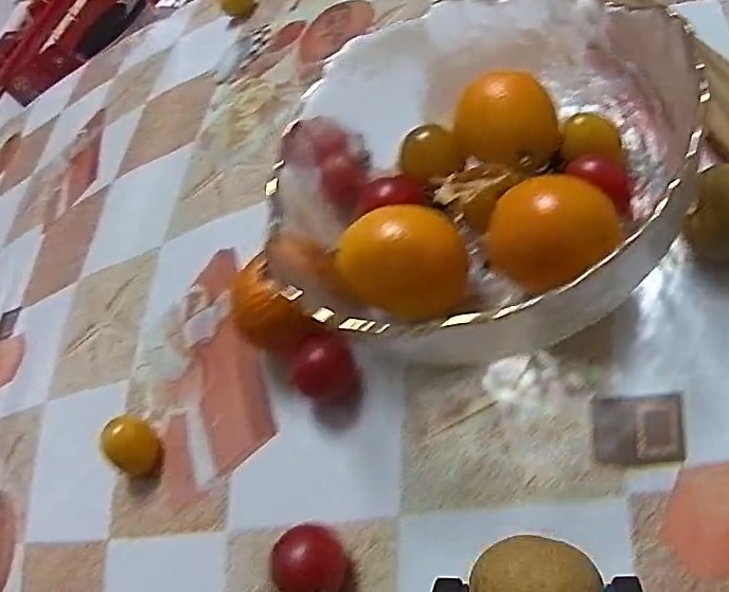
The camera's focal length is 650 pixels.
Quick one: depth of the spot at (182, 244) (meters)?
around 0.287m

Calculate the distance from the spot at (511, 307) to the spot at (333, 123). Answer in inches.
around 4.2in

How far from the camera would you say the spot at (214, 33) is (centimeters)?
around 40.2cm

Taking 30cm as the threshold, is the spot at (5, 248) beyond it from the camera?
yes

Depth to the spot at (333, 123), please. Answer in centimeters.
around 21.3cm

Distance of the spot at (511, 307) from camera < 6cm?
no

